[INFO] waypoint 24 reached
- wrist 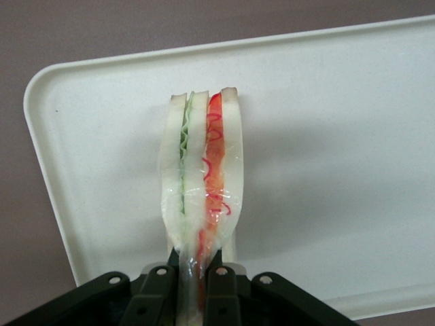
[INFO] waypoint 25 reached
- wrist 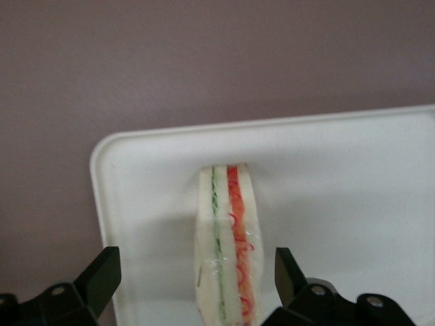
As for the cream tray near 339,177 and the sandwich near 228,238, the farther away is the cream tray.
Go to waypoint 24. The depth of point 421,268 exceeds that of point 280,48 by 5.5 centimetres.
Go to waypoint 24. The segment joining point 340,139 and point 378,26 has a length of 9.3 centimetres.
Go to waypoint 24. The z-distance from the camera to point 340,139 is 22.8 centimetres.
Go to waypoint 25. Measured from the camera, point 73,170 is 26.3 centimetres away.
